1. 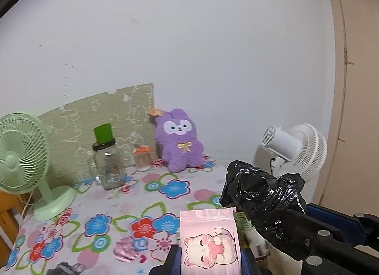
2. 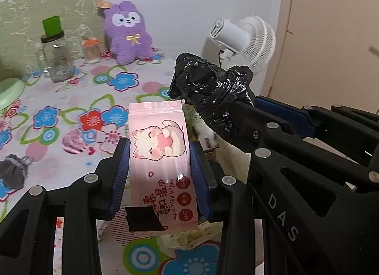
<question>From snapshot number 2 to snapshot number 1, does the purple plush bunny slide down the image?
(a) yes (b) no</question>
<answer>a</answer>
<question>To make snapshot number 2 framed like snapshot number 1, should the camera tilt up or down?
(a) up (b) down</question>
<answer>a</answer>
